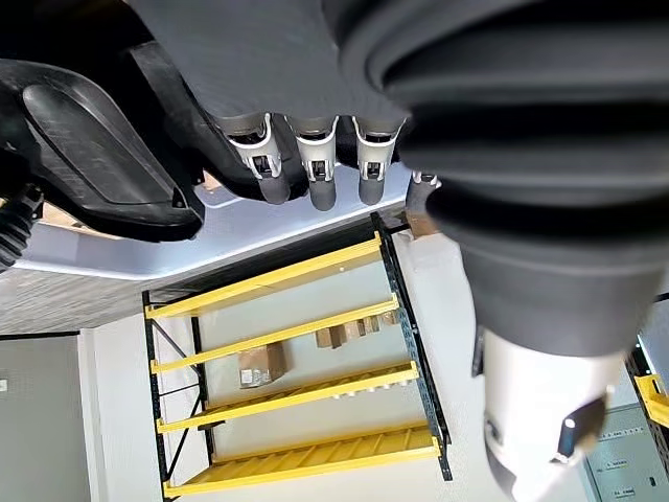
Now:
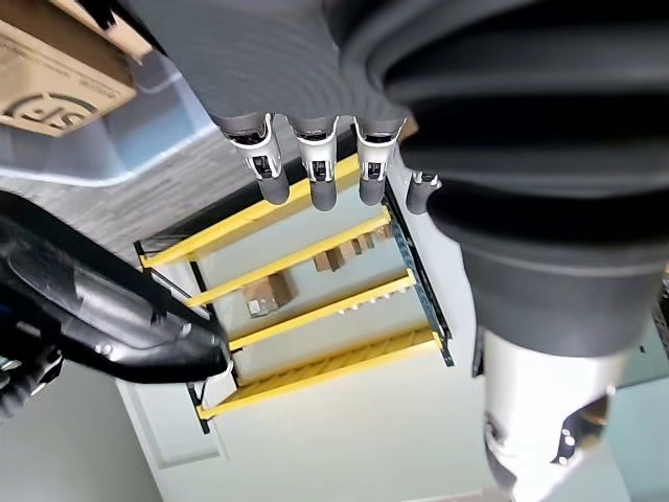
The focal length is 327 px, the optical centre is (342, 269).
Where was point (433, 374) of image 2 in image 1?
[428, 488]
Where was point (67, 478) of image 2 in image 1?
out of view
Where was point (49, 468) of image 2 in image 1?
out of view
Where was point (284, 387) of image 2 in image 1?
[262, 475]
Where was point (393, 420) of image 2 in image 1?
out of view
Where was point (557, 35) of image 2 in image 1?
on the gripper
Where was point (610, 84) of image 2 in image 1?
on the gripper
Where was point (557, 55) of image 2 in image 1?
on the gripper
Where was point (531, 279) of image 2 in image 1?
on the gripper
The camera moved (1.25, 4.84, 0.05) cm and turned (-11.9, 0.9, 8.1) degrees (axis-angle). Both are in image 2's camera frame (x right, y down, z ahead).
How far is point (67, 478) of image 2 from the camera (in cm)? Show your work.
Same point in image 1: out of view, so can't triangulate
Estimated depth ≈ 171.9 cm
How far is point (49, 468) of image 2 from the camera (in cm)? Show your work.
Same point in image 1: out of view, so can't triangulate
Estimated depth ≈ 167.0 cm
